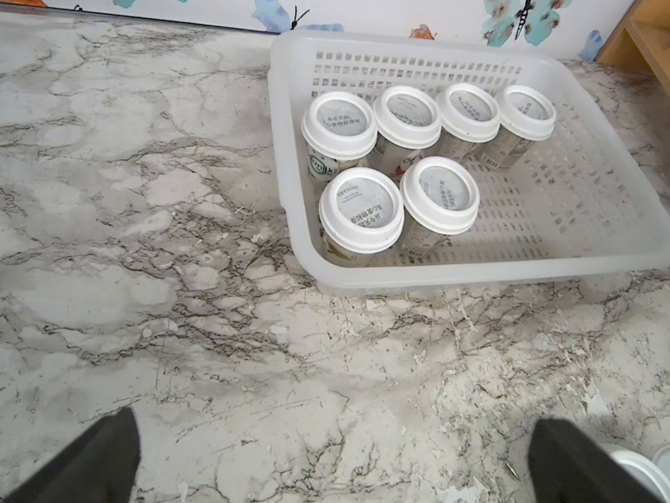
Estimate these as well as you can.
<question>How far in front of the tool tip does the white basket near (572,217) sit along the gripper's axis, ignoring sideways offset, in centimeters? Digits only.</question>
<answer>31.4</answer>
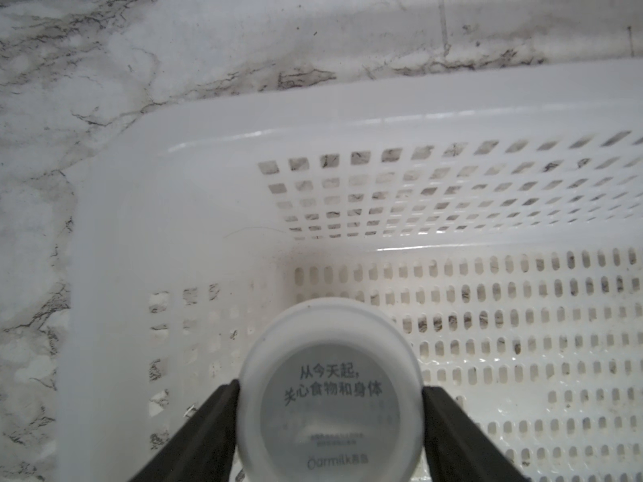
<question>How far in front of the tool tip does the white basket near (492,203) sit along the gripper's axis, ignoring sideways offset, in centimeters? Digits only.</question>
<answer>6.0</answer>
